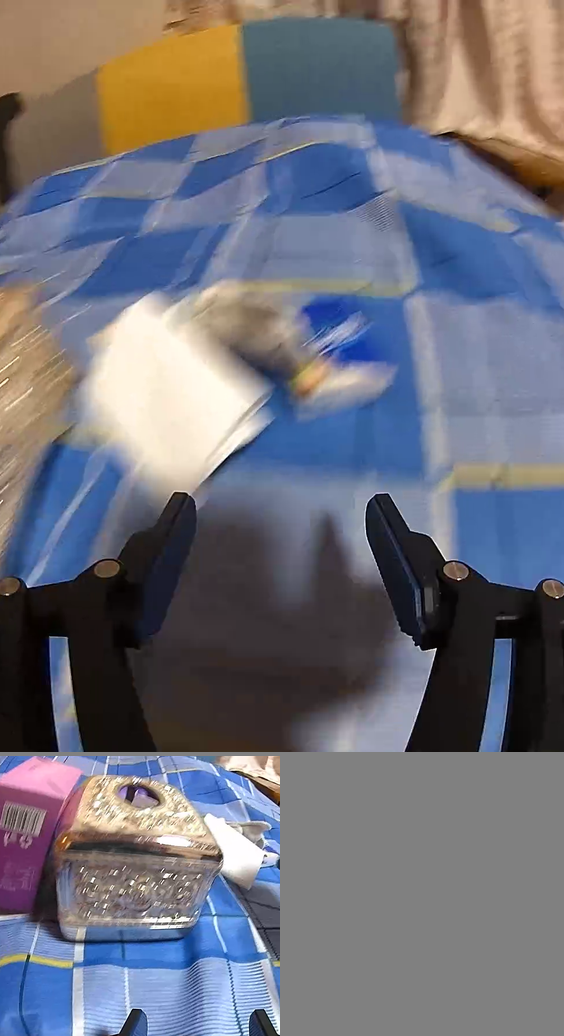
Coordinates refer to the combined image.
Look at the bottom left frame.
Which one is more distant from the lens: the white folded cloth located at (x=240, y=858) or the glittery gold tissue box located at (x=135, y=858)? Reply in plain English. The white folded cloth is more distant.
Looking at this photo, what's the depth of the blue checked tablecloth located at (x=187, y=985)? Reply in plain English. Depth: 7.0 in.
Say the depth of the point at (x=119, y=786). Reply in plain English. I'd say 8.5 in.
